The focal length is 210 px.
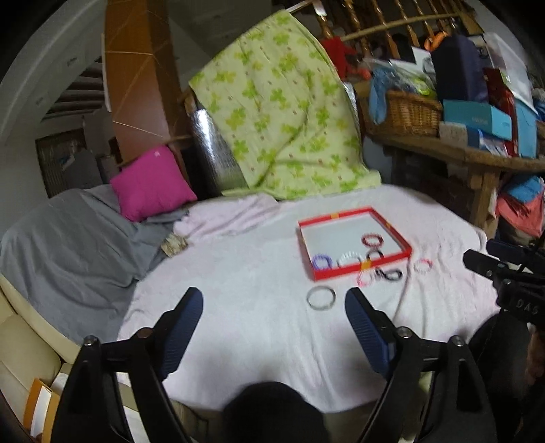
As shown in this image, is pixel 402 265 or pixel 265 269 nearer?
pixel 402 265

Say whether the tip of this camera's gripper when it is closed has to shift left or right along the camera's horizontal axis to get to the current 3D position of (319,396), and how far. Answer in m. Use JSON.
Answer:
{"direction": "right", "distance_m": 0.076}

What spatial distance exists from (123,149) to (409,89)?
1.527 meters

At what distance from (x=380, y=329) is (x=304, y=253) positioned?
0.510 m

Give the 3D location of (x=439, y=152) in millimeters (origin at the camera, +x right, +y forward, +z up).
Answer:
(610, 535, 297)

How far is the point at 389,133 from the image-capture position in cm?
80.3

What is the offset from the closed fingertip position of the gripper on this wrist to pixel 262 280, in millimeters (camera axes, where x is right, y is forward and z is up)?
(-24, 391, -84)

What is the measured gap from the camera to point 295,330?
1.230 feet

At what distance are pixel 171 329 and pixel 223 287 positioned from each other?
1.553ft

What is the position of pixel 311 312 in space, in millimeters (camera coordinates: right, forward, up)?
(81, 401, -161)

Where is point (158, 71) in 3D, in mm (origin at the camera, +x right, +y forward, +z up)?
(-646, 786, 925)

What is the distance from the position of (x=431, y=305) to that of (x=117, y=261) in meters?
0.976

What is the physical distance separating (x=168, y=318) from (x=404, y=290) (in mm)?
450

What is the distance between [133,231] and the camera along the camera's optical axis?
758 millimetres

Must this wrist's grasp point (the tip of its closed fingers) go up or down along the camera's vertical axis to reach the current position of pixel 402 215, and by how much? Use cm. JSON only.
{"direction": "up", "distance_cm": 10.0}

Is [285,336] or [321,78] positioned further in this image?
[321,78]

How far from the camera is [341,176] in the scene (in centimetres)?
103.3

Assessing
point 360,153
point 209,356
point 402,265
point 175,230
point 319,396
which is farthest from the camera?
point 360,153

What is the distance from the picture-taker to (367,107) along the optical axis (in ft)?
2.730

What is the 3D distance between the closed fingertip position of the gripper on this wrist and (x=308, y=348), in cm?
27.5

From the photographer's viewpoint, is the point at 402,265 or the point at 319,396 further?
the point at 402,265

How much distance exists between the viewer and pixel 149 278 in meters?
0.653

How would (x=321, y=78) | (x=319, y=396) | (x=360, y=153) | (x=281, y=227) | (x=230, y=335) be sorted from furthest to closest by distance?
(x=360, y=153)
(x=321, y=78)
(x=281, y=227)
(x=230, y=335)
(x=319, y=396)

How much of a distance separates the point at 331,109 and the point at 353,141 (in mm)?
229

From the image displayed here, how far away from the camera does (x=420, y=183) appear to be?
106.1 cm

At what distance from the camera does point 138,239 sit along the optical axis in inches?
28.94

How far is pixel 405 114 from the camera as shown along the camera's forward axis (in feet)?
2.235
